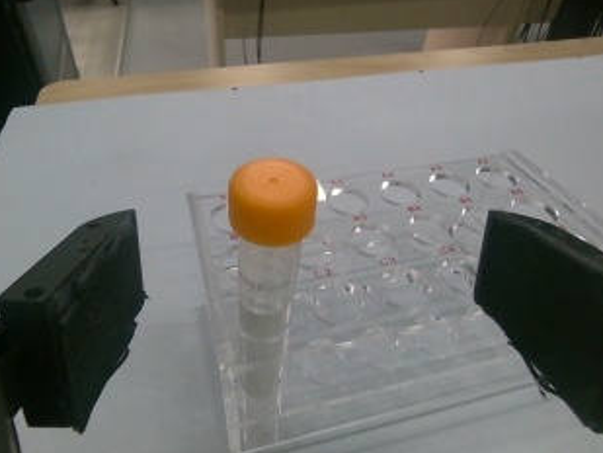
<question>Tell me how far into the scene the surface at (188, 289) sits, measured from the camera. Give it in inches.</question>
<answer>8.8</answer>
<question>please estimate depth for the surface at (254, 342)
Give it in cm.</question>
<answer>12.4</answer>
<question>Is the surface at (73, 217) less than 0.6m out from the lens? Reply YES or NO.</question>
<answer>YES.</answer>
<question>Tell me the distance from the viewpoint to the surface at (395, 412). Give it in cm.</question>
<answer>18.4</answer>
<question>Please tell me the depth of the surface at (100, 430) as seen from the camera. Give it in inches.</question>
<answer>6.6</answer>
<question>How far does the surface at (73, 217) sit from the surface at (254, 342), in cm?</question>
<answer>19.4</answer>
